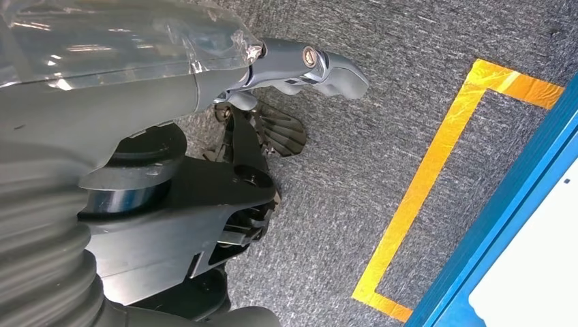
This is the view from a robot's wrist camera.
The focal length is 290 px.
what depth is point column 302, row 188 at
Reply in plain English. From the viewpoint of this photo, point column 302, row 188 is 27.4 inches away.
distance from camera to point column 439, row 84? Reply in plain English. Point column 439, row 84 sits 23.0 inches from the camera.
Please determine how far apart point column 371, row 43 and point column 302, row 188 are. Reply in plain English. From point column 371, row 43 to point column 302, row 188 it is 13.5 inches.
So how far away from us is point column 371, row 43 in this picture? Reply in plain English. The camera is separated from point column 371, row 43 by 22.8 inches.
